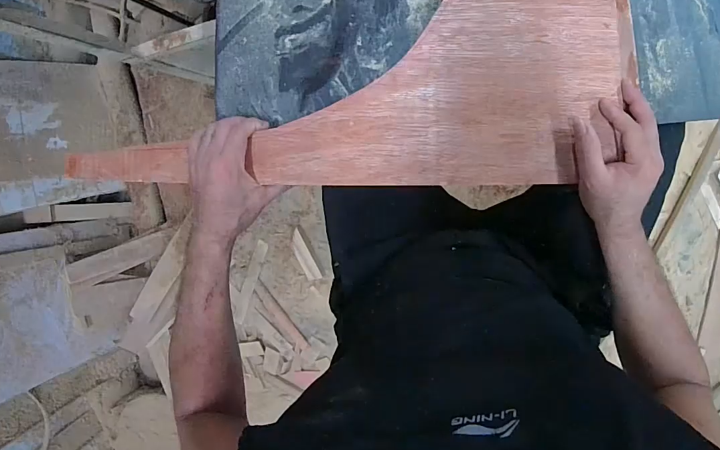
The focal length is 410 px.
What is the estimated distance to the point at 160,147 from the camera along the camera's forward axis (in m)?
0.47

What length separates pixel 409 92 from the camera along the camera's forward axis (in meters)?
0.39

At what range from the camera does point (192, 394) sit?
37.5 cm

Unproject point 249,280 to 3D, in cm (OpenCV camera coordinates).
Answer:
(-34.5, 17.7, 124.5)

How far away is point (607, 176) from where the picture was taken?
0.33m

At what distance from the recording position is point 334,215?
63.7 centimetres

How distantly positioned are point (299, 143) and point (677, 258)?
1160 mm

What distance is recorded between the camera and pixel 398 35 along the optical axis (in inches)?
16.31

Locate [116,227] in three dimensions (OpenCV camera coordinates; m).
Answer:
(-0.830, 0.042, 1.221)

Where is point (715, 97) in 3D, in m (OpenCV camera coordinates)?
(0.404, -0.137, 0.328)

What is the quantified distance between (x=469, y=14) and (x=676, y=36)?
250 millimetres

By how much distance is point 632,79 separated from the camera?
0.34 meters

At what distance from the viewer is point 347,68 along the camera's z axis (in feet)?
1.42

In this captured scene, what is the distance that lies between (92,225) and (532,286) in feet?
4.35

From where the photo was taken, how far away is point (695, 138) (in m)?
0.89

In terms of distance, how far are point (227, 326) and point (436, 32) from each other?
14.98 inches

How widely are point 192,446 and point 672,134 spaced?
0.61m

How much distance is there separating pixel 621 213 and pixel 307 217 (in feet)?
3.13
